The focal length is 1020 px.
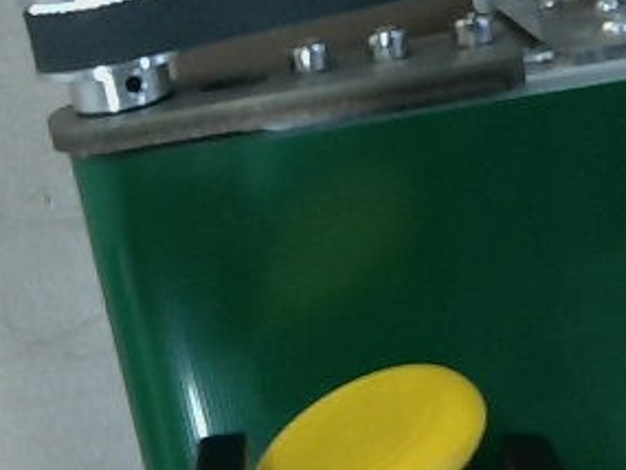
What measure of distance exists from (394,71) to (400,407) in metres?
0.06

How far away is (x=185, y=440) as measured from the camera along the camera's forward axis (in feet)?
0.63

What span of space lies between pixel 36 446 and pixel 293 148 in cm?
14.3

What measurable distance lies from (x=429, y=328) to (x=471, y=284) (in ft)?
0.04

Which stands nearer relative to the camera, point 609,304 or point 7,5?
point 609,304

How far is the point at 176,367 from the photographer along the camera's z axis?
187 millimetres

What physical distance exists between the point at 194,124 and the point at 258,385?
5.1 centimetres

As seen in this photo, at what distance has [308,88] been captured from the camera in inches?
6.66

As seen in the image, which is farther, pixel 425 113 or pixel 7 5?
pixel 7 5

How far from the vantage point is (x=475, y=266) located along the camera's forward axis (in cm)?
18.1

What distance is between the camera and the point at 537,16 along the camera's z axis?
0.20m

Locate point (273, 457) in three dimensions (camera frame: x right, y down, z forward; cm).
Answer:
(-0.6, 3.2, 15.2)

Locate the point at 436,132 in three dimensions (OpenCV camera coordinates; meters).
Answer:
(0.021, -0.017, 0.171)

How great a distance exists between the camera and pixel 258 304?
18.2 centimetres

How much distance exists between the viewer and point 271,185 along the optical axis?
0.17 meters

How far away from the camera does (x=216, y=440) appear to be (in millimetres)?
158

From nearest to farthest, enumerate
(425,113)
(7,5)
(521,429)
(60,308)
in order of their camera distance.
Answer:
(425,113), (521,429), (7,5), (60,308)

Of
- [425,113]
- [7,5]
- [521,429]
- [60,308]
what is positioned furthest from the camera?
[60,308]

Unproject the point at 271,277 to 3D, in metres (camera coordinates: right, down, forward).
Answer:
(-0.007, 0.007, 0.180)

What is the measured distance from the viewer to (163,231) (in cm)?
17.6

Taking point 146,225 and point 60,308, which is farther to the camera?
point 60,308

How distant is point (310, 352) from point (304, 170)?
0.114 feet

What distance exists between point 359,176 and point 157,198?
35mm
